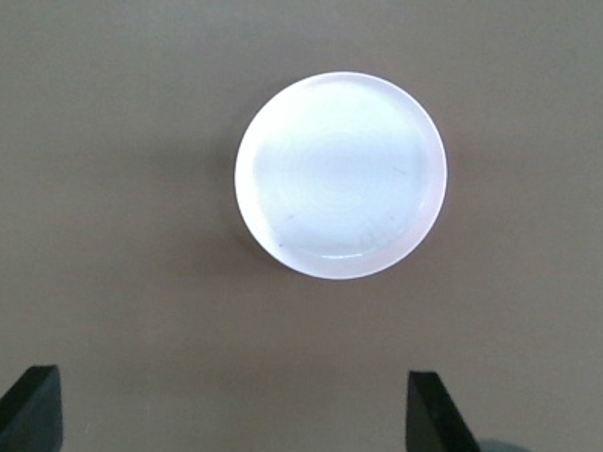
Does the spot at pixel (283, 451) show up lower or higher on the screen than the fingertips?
The spot at pixel (283, 451) is lower in the camera image.

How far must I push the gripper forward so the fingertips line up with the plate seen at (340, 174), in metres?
0.371 metres forward.

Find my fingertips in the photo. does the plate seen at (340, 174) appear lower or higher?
In the photo, the plate seen at (340, 174) appears higher than the fingertips.

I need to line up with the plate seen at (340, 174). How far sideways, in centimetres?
Just about 7.1 centimetres right.

